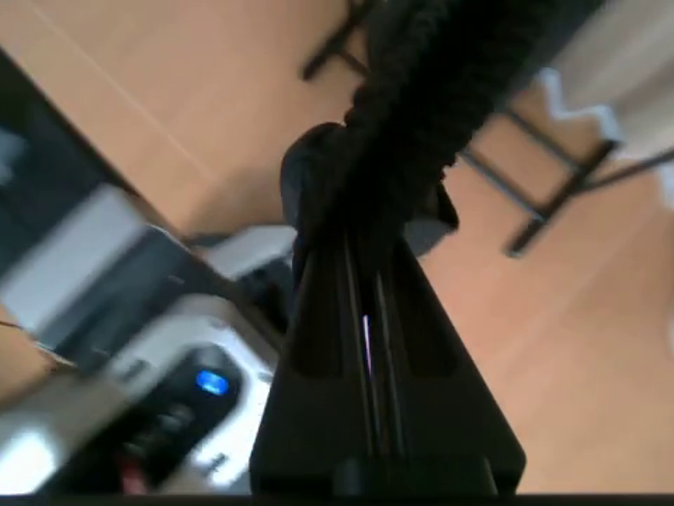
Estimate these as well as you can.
Could you check if the spot at pixel column 667, row 243 is closer to the camera than 0.76 m?
[A] Yes
[B] No
Answer:
[B]
How far is the spot at pixel column 607, row 146 from me, looking through this camera?
[A] 1.22 m
[B] 0.58 m
Answer:
[A]
is the spot at pixel column 252, row 138 further away than 0.7 m from cam
[A] Yes
[B] No
Answer:
[A]
What's the z-distance of the spot at pixel column 537, row 340 from the camera?
[A] 1.23 m
[B] 1.73 m
Answer:
[A]
Check: the spot at pixel column 246, row 34 nearer than 3 m to camera?
[A] Yes
[B] No
Answer:
[A]
Judge whether the spot at pixel column 504, row 163 lies more than 1.8 m away from the camera.
[A] Yes
[B] No
Answer:
[B]
If I'm looking through this camera, how far away is the spot at pixel column 267, row 23?
[A] 1.31 m
[B] 2.69 m
Answer:
[A]
